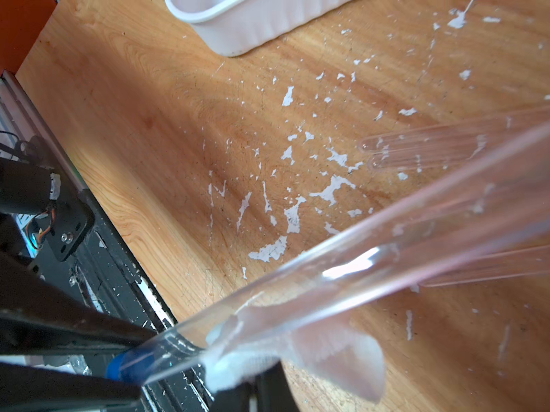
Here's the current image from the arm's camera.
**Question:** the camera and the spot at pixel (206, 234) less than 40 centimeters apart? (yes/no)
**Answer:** yes

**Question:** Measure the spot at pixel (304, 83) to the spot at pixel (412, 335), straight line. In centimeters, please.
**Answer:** 21.3 centimeters

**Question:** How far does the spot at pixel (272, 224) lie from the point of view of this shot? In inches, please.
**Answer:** 8.4 inches

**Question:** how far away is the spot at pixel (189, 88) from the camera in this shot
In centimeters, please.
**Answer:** 26.2 centimeters

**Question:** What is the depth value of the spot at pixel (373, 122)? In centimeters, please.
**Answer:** 20.2 centimeters

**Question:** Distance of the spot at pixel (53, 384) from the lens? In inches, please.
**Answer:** 2.9 inches

